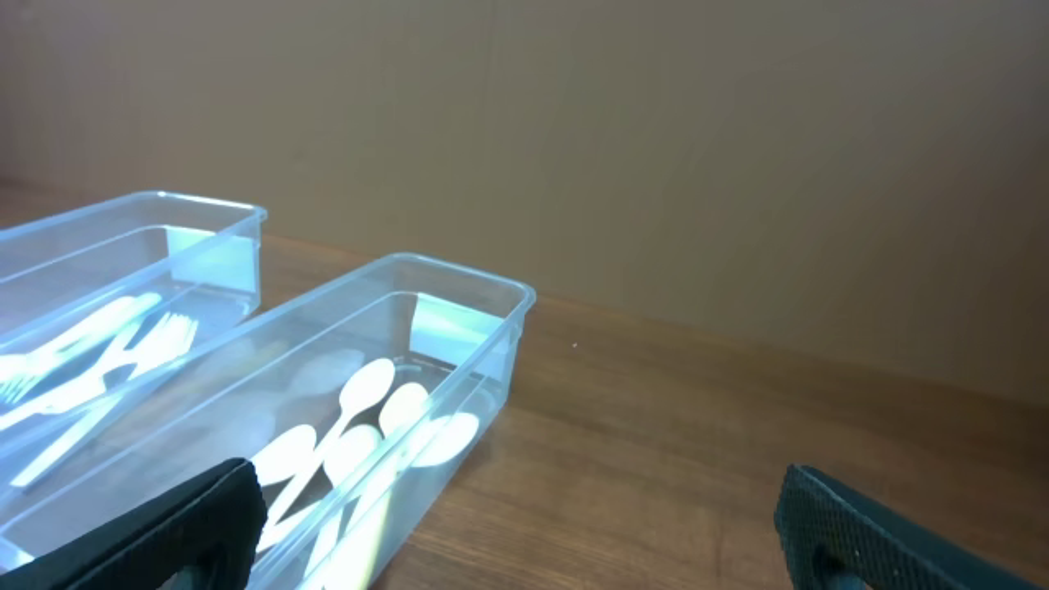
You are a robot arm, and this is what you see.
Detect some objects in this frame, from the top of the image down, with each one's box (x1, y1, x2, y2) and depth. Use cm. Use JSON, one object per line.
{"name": "clear plastic bin", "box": [0, 192, 266, 483], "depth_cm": 44.3}
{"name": "clear plastic bin", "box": [0, 254, 534, 588], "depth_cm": 44.8}
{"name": "white plastic fork", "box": [10, 313, 198, 487], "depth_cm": 44.9}
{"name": "white plastic spoon", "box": [266, 359, 395, 526], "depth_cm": 41.2}
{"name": "white plastic spoon", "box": [379, 382, 428, 438], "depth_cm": 38.5}
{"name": "white plastic spoon", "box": [251, 424, 316, 487], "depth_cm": 33.3}
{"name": "white plastic spoon", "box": [303, 424, 382, 590], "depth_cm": 35.2}

